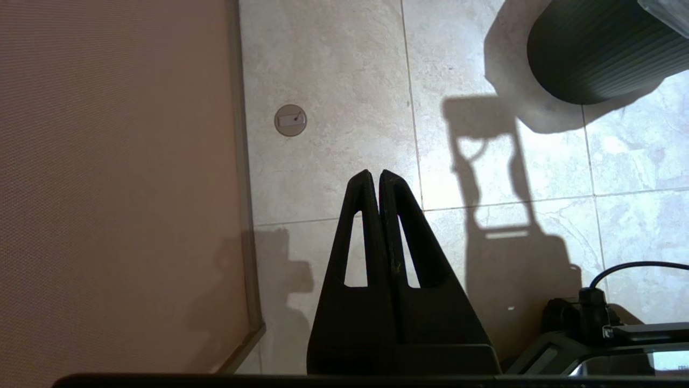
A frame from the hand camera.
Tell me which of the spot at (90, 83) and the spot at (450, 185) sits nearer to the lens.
spot at (90, 83)
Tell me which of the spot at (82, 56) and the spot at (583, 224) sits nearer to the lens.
spot at (82, 56)
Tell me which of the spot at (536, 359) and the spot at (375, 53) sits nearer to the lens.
spot at (536, 359)
